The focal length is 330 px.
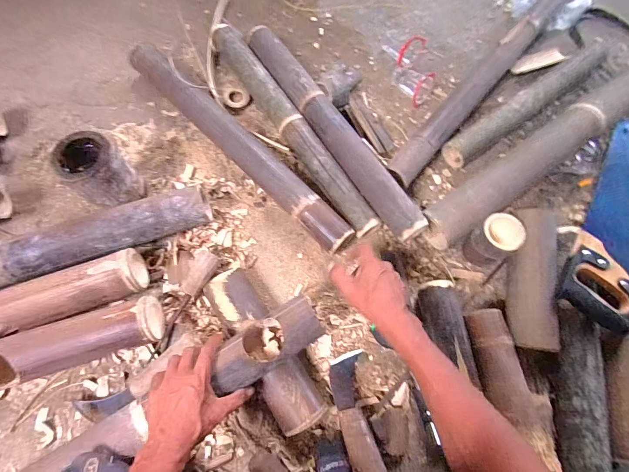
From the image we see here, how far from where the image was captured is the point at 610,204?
24.82 inches

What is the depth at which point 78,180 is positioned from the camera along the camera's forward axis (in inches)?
20.63

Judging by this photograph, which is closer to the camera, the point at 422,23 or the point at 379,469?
the point at 379,469

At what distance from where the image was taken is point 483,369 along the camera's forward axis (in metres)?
0.51

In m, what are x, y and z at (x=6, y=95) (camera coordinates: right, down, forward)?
(-0.669, -0.305, 0.720)

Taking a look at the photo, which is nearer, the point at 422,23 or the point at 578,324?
the point at 578,324

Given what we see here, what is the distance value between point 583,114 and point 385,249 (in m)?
0.48

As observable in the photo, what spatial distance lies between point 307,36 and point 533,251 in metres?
0.70

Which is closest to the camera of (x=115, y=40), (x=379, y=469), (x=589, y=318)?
(x=379, y=469)

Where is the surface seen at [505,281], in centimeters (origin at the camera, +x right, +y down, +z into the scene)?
(35.7, 8.6, 61.9)

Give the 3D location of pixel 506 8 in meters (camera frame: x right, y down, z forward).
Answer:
(0.485, -0.575, 0.839)

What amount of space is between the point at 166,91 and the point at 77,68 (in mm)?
236

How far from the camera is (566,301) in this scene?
21.60 inches

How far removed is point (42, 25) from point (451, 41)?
1.00 m

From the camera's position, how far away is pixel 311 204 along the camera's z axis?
0.61 metres

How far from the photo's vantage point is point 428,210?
0.67m

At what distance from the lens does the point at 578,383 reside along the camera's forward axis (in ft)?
1.69

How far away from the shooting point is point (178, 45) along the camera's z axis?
0.80 metres

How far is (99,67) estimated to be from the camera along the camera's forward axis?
762 millimetres

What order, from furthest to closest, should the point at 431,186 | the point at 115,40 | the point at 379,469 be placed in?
the point at 115,40 > the point at 431,186 > the point at 379,469

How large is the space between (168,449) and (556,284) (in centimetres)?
62.8

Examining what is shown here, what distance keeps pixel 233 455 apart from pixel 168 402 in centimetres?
18.3

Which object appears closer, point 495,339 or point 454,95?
point 495,339
